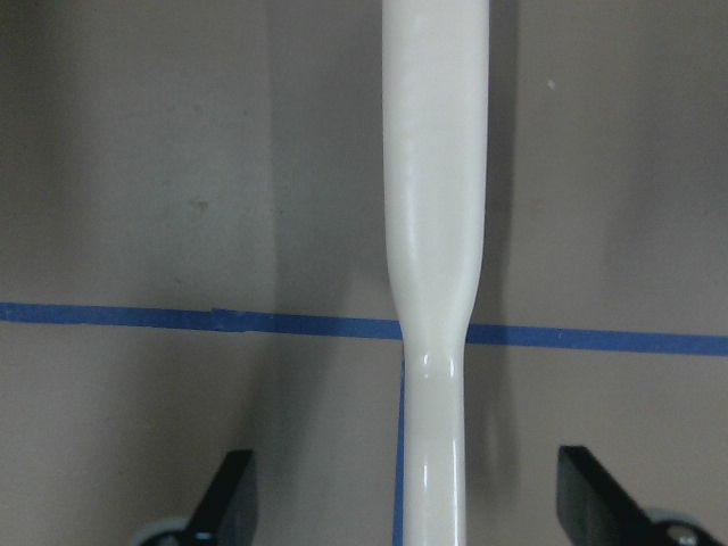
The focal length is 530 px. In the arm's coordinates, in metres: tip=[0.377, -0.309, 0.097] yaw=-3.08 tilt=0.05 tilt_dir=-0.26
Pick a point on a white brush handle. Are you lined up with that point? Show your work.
White brush handle: at (436, 39)
Going straight down, the gripper lands at: (403, 410)
Offset right in the image ≈ 0.015 m
Offset up in the image ≈ 0.138 m
Image right, in the arm's axes = (cos(yaw), sin(yaw)) = (cos(-3.08), sin(-3.08)) = (-0.998, -0.062)
Image up, in the arm's axes = (-sin(yaw), cos(yaw)) = (0.062, -0.998)
Move = offset right × image right + offset up × image up = 0.015 × (-0.998, -0.062) + 0.138 × (0.062, -0.998) = (-0.006, -0.139) m
Goal = tip + move = (0.377, -0.309) + (-0.006, -0.139) = (0.371, -0.448) m
Distance to move = √((-0.006)² + (-0.139)²) = 0.139 m
Lined up (within 0.02 m)? 0.139 ≥ 0.02, so no
